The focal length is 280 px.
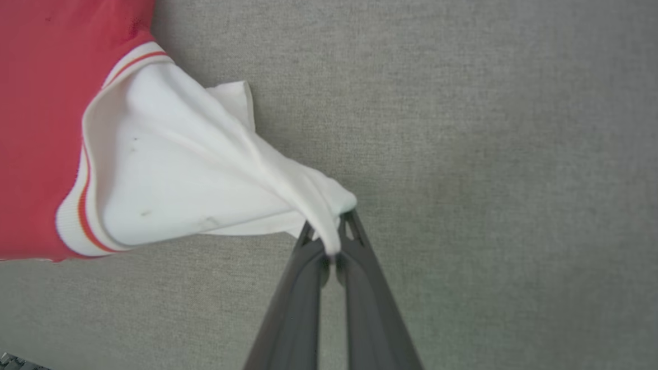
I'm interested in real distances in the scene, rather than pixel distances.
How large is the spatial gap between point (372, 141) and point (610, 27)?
14.3cm

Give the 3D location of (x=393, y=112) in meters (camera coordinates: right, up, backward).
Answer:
(0.035, 0.040, -0.150)

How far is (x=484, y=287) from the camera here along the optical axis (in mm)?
138

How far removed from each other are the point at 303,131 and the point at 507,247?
12.4cm

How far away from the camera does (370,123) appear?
151mm

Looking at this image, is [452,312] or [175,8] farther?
[175,8]

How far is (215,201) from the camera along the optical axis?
0.428 ft

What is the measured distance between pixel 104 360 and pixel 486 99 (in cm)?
28.7

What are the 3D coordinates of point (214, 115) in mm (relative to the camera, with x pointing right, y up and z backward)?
(-56, 34, -133)

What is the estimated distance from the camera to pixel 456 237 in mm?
141

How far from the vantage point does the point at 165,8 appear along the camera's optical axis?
17.8cm

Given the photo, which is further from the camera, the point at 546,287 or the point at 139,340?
the point at 139,340

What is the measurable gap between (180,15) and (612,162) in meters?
0.264

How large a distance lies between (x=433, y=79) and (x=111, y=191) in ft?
0.608

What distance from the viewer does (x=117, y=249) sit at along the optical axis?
0.155m

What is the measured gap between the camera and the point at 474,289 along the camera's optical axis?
0.138m

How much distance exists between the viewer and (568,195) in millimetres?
135

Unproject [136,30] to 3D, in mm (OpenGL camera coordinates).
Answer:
(-121, 98, -170)

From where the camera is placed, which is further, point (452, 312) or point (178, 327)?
point (178, 327)

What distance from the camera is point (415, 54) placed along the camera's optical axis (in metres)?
0.151

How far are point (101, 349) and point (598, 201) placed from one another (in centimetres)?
31.1
